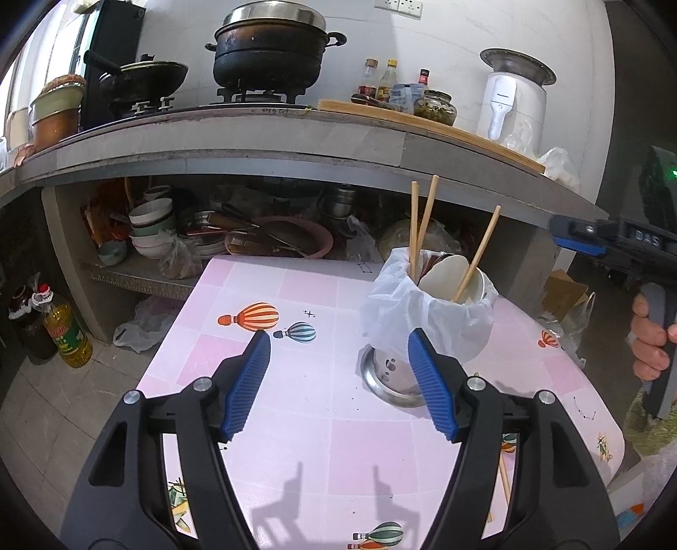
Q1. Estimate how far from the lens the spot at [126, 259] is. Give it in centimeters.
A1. about 61.2 centimetres

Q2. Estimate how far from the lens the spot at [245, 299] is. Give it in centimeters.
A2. about 40.9 centimetres

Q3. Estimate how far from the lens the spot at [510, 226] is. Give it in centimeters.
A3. about 56.8 centimetres

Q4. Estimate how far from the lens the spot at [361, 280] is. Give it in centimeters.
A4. about 49.8 centimetres

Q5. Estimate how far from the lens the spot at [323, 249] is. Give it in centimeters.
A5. about 63.6 centimetres

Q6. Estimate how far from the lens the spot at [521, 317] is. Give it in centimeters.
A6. about 47.5 centimetres

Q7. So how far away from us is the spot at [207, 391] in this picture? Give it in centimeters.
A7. about 6.9 centimetres

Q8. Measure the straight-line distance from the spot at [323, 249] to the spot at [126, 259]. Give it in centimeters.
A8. about 62.9 centimetres

